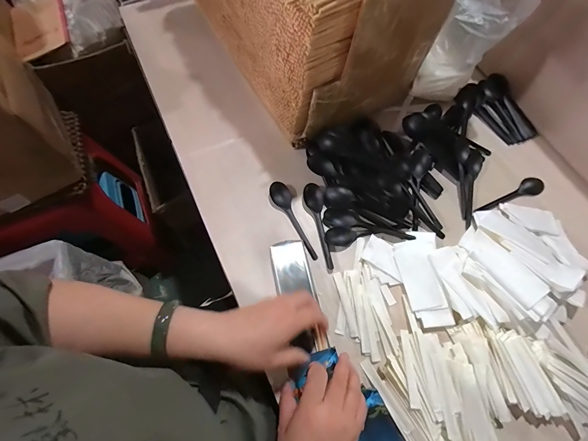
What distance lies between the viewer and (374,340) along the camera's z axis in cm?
40.9

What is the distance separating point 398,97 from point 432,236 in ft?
0.895

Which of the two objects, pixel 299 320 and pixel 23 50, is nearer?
pixel 299 320

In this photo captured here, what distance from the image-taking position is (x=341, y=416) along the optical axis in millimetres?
324

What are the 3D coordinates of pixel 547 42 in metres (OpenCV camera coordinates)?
(0.413, -0.290, 0.482)

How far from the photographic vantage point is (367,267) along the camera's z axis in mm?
450

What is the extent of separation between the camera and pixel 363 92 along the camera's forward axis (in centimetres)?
46.8

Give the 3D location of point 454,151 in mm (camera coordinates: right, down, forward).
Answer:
(277, -119, 509)

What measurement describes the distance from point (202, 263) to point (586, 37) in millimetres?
990

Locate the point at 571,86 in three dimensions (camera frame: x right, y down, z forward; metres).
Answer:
(0.455, -0.220, 0.485)

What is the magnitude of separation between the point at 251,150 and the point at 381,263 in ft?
0.957

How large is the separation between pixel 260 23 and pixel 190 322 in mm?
415

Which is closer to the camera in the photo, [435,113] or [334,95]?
[334,95]

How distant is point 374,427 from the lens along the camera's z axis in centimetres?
36.5

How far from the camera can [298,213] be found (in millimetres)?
481

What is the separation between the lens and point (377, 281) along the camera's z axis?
44.1 centimetres

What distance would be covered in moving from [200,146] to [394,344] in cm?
45.3

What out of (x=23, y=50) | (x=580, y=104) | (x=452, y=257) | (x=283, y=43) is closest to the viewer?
(x=283, y=43)

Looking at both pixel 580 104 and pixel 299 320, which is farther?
pixel 580 104

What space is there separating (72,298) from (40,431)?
15.9cm

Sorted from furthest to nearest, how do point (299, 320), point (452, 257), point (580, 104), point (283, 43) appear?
1. point (580, 104)
2. point (452, 257)
3. point (283, 43)
4. point (299, 320)

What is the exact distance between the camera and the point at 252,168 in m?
0.514

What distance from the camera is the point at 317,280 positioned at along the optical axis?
1.477ft
